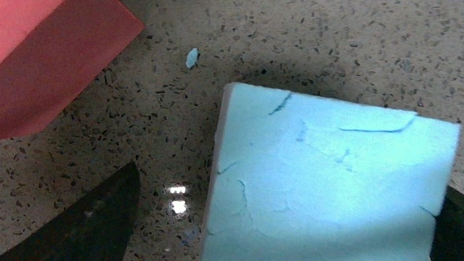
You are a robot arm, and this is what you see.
> Hey, is the light sky-blue foam cube within 52 mm of your fingertips right now?
Yes.
